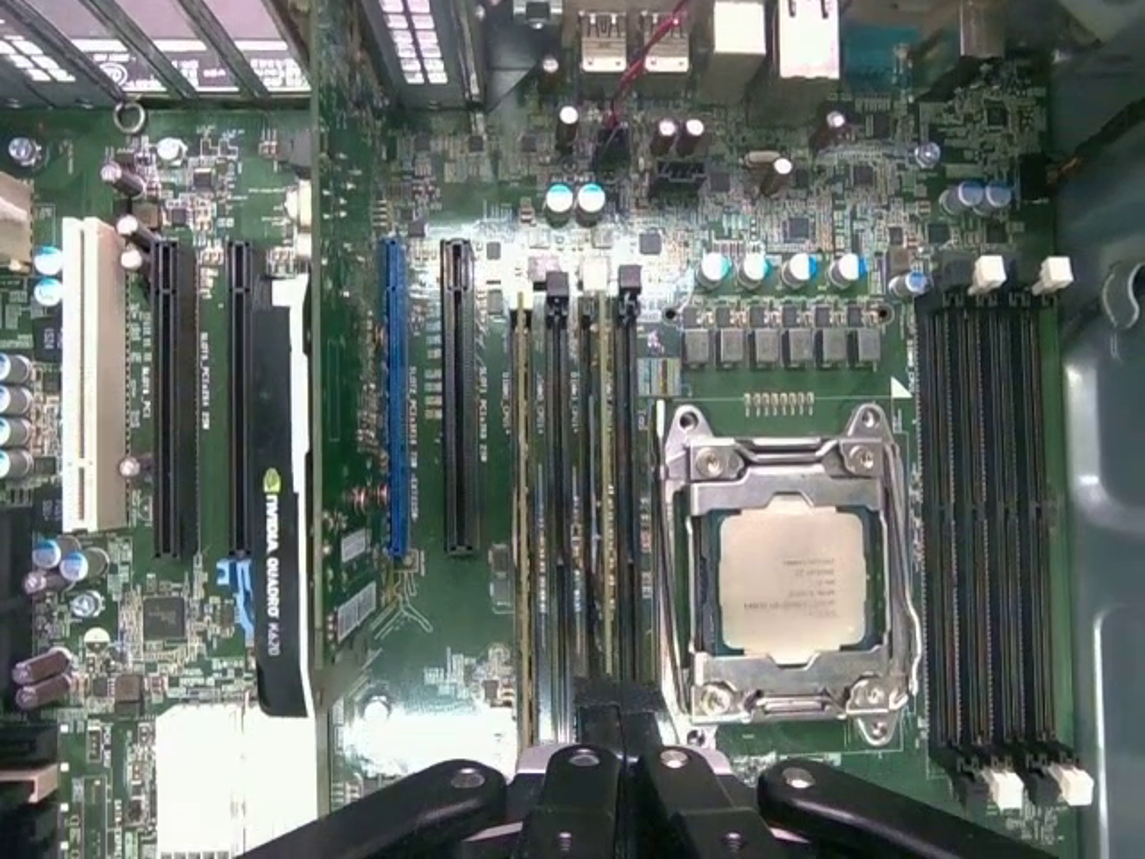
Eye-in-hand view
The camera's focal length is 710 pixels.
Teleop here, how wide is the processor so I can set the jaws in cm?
4.4 cm
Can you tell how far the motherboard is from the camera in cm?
20.7 cm
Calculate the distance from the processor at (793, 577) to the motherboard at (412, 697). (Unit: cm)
11.6 cm
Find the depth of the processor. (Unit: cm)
20.5 cm
